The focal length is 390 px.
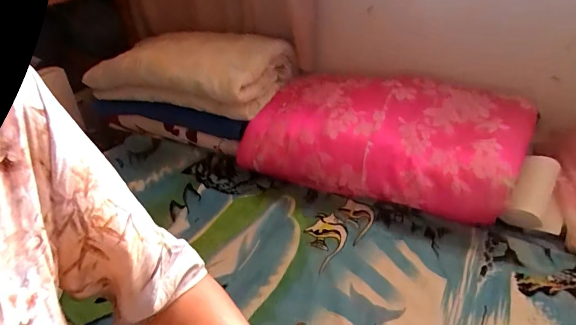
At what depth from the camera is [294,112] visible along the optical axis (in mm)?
906

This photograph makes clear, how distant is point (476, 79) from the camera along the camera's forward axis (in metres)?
1.279

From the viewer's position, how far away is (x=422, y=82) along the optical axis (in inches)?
36.23

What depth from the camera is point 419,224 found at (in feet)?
2.629

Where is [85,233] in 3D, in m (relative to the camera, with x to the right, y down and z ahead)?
(-0.141, 0.049, 0.274)

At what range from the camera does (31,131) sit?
0.759ft

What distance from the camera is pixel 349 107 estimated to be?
34.29 inches

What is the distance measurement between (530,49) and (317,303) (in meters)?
0.827

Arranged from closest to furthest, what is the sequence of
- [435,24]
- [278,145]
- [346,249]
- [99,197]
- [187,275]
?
1. [99,197]
2. [187,275]
3. [346,249]
4. [278,145]
5. [435,24]

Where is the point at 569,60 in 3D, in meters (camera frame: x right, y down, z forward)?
(0.697, -0.251, 0.974)

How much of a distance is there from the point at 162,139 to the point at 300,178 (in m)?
0.428

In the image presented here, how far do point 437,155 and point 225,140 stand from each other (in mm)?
475

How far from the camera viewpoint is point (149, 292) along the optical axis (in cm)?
34.6

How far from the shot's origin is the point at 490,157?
71.7cm

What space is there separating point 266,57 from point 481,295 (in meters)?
0.685

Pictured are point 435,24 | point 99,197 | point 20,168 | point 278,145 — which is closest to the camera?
point 20,168

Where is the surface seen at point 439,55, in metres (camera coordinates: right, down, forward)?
(0.467, -0.329, 1.209)

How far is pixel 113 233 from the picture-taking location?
0.957 feet

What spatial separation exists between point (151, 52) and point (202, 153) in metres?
0.286

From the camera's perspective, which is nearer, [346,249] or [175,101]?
[346,249]

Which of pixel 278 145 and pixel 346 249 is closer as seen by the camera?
pixel 346 249

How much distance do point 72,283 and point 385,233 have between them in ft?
1.974
